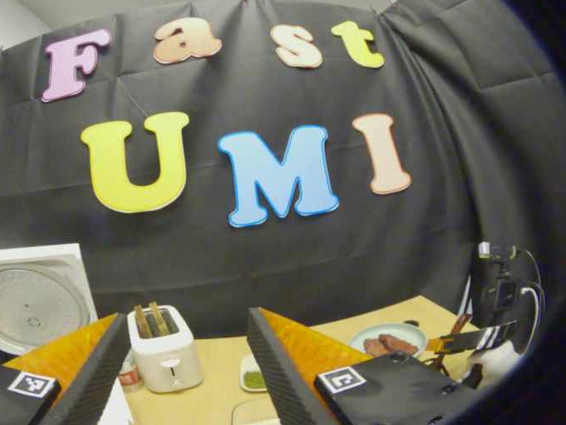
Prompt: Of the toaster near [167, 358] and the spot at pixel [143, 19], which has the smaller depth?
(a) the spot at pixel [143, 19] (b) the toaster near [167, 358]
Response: (b) the toaster near [167, 358]

